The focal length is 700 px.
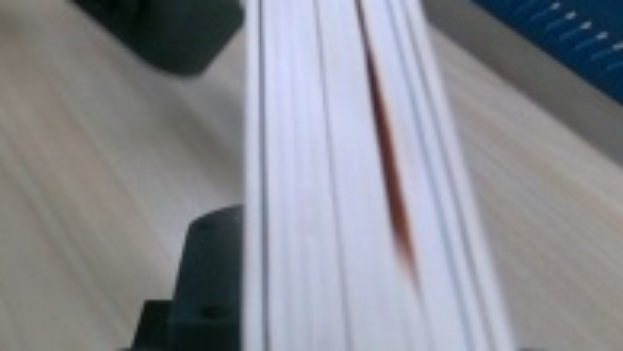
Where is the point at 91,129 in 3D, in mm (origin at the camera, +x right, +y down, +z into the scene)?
(-73, -15, 226)

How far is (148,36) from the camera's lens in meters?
0.135

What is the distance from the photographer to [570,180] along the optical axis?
0.224 meters

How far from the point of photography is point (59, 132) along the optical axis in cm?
22.4

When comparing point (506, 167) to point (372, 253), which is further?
point (506, 167)

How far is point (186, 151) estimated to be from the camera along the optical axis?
8.74 inches

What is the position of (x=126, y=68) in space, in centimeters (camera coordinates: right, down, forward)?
(-6.6, -3.8, 24.6)

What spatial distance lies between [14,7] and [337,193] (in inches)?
9.15

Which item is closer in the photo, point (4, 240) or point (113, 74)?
point (4, 240)

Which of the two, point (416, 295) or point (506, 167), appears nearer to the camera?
point (416, 295)

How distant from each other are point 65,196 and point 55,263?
2.4 centimetres

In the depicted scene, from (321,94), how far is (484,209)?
13.9 cm

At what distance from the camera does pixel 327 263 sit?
70 mm

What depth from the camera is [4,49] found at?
249 millimetres

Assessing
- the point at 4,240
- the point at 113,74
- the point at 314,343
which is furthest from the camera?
the point at 113,74

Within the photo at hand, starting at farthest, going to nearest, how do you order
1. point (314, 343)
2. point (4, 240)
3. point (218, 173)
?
1. point (218, 173)
2. point (4, 240)
3. point (314, 343)

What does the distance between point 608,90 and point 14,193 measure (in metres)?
0.197

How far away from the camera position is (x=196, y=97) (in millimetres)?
238

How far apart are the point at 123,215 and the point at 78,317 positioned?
0.117ft

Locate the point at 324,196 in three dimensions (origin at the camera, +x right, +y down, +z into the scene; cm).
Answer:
(0.1, 0.2, 7.5)

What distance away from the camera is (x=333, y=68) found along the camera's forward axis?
0.089 m

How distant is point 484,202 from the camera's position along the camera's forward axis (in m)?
0.216

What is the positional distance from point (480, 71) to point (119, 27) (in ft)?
0.496
